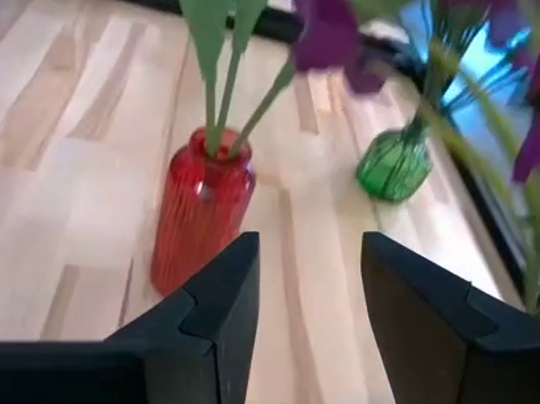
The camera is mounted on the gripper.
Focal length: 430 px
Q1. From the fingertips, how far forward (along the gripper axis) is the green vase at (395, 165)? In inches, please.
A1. 12.7in

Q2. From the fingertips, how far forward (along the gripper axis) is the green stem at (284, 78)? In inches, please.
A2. 3.8in

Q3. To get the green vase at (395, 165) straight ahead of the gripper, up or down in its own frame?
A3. Down

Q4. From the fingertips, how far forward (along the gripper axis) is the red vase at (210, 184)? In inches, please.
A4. 5.1in

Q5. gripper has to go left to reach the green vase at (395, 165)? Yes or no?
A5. No

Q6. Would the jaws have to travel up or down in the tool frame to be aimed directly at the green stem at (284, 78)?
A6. Up

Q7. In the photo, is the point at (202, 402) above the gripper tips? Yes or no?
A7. No

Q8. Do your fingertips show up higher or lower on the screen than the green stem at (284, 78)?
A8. Lower

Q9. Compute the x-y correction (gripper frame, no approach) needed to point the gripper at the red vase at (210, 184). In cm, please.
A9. Left by 5.0cm; down by 3.1cm

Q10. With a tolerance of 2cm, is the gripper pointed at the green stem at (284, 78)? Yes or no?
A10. No

